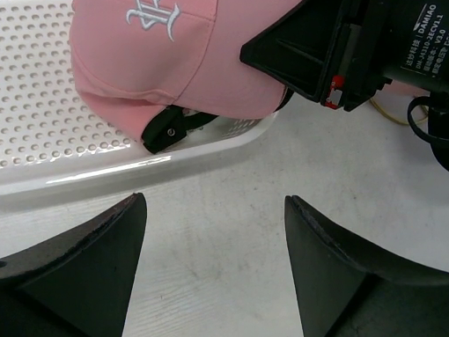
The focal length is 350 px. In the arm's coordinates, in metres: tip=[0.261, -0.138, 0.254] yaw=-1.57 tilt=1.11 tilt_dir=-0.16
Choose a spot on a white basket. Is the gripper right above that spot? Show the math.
White basket: at (23, 135)
Going straight down, the gripper lands at: (161, 218)
Gap right in the image ≈ -0.141 m
Gap up in the image ≈ 0.079 m
Image right, in the arm's axes = (cos(yaw), sin(yaw)) = (cos(-1.57), sin(-1.57)) = (0.001, -1.000)
Image up, in the arm's axes = (-sin(yaw), cos(yaw)) = (1.000, 0.001)
Move = gap right · image right + gap up · image up = -0.141 · (0.001, -1.000) + 0.079 · (1.000, 0.001) = (0.079, 0.141) m
Goal = tip + move = (0.261, -0.138) + (0.079, 0.141) = (0.340, 0.003) m
Distance to move = √(0.079² + 0.141²) = 0.162 m
Lined up (within 0.02 m)? 0.162 ≥ 0.02, so no
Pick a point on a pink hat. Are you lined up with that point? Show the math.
Pink hat: at (165, 17)
Going straight down, the gripper lands at: (161, 218)
Gap right in the image ≈ -0.016 m
Gap up in the image ≈ 0.153 m
Image right, in the arm's axes = (cos(yaw), sin(yaw)) = (cos(-1.57), sin(-1.57)) = (0.001, -1.000)
Image up, in the arm's axes = (-sin(yaw), cos(yaw)) = (1.000, 0.001)
Move = gap right · image right + gap up · image up = -0.016 · (0.001, -1.000) + 0.153 · (1.000, 0.001) = (0.153, 0.016) m
Goal = tip + move = (0.261, -0.138) + (0.153, 0.016) = (0.414, -0.122) m
Distance to move = √(0.153² + 0.016²) = 0.154 m
Lined up (within 0.02 m)? 0.154 ≥ 0.02, so no
